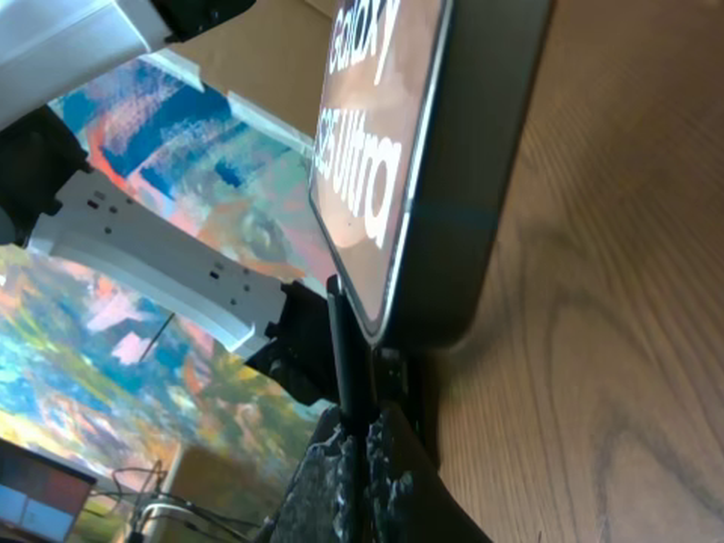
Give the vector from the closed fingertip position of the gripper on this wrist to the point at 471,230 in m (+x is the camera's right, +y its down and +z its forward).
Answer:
(0.012, -0.038, -0.052)

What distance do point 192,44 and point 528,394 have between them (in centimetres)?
82.1

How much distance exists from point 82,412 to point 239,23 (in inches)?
50.96

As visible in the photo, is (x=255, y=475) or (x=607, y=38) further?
(x=255, y=475)

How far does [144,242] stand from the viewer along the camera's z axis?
374 millimetres

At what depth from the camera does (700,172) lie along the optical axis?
32.0 centimetres

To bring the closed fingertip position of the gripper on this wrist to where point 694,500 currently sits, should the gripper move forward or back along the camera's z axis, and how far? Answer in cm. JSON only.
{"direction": "forward", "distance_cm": 13.8}

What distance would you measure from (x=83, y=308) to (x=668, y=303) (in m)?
1.330

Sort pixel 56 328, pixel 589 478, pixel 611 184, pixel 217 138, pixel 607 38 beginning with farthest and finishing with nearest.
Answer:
1. pixel 56 328
2. pixel 217 138
3. pixel 607 38
4. pixel 611 184
5. pixel 589 478

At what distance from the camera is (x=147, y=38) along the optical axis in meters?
0.262

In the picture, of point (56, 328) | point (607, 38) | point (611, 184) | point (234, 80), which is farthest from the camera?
point (56, 328)

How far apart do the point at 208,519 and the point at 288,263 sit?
2.739 feet

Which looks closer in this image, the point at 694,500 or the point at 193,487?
the point at 694,500

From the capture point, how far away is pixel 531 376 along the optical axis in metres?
0.367

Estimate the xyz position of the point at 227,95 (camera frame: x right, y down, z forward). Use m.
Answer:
(-0.253, -0.329, 0.905)

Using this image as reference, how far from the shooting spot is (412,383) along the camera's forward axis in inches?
19.03

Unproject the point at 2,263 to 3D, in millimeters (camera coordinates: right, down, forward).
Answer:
(-893, -21, 1180)

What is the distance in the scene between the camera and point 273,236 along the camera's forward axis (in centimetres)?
109.7

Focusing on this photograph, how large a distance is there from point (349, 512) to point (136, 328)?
137.6cm

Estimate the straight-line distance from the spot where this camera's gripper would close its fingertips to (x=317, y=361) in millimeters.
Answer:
348

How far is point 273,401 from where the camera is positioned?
1448 millimetres

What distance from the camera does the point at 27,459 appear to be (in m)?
1.295

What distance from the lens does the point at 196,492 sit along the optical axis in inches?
61.55

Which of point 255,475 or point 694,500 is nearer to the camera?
point 694,500

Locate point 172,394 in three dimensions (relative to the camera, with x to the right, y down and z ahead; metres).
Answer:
(-0.566, 0.367, 1.446)

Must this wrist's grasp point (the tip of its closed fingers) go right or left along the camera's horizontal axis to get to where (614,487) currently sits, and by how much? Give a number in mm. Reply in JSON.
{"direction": "right", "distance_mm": 141}

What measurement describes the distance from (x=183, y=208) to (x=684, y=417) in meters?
1.010
